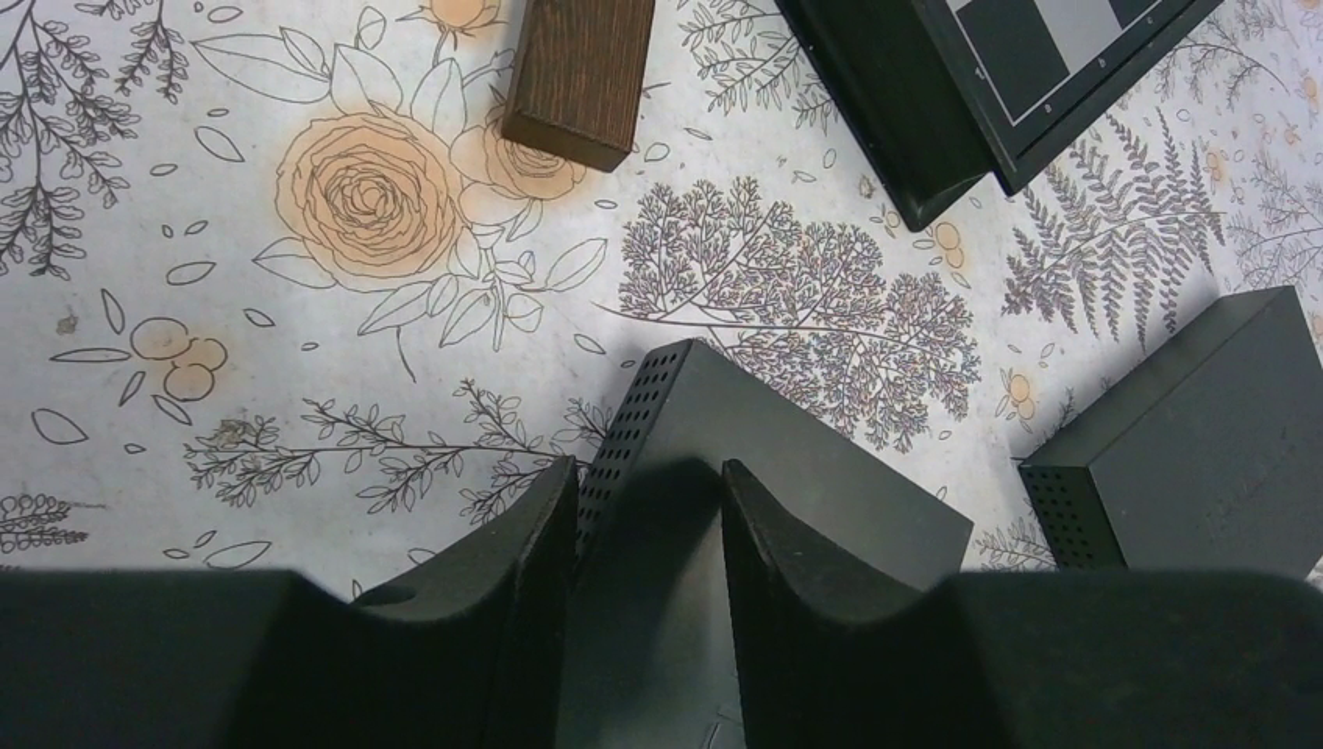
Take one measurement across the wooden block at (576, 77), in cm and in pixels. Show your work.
Physical size ≈ 3.1 cm
Opposite edges: (515, 67), (641, 88)
Size in pixels = √((641 − 515)² + (88 − 67)²) = 128 px
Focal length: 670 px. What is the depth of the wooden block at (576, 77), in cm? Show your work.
Distance = focal length × physical size ÷ size in pixels = 670 × 3.1 ÷ 128 = 16.2 cm
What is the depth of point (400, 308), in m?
0.150
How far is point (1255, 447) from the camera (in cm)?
24.9
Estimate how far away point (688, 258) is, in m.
0.182
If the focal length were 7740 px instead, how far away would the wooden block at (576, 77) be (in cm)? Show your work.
Distance = focal length × physical size ÷ size in pixels = 7740 × 3.1 ÷ 128 = 187.5 cm
